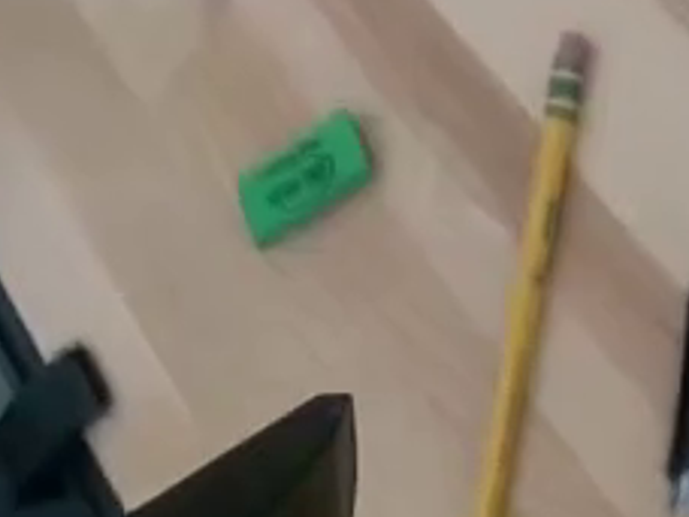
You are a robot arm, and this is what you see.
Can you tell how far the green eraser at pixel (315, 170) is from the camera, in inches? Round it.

11 inches

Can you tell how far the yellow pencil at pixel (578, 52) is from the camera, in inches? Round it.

9 inches

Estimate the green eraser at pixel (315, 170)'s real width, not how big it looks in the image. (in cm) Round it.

2 centimeters

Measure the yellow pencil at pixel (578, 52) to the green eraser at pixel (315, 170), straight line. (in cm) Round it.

8 centimeters

